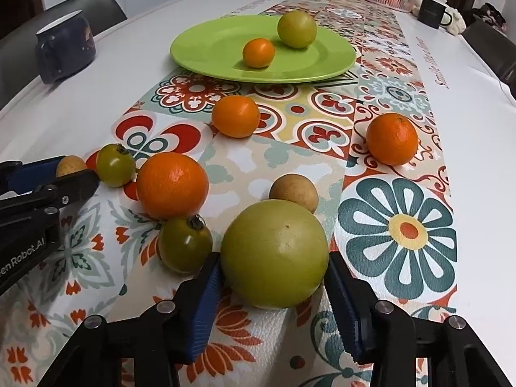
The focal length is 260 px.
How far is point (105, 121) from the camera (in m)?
0.194
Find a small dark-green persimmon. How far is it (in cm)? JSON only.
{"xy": [185, 244], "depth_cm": 11.1}
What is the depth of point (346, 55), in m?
0.260
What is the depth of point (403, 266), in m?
0.134
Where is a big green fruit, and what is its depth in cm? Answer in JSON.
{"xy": [275, 254], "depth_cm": 9.2}
